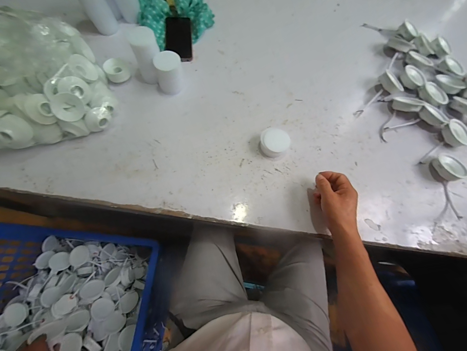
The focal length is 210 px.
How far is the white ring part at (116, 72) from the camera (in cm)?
54.5
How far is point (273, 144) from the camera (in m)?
0.467
